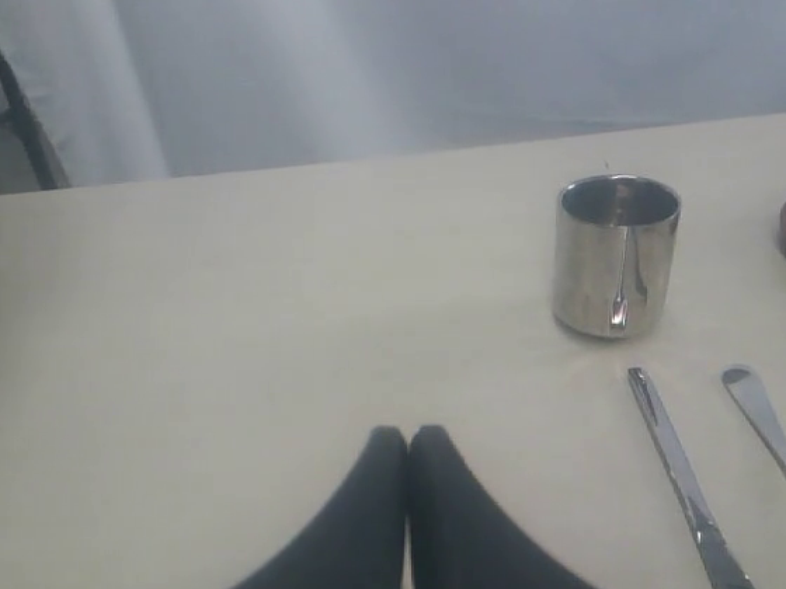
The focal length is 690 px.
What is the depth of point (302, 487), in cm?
34.1
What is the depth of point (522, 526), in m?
0.315
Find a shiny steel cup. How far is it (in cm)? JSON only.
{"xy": [604, 241], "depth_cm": 37.8}
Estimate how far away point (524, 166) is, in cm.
65.1
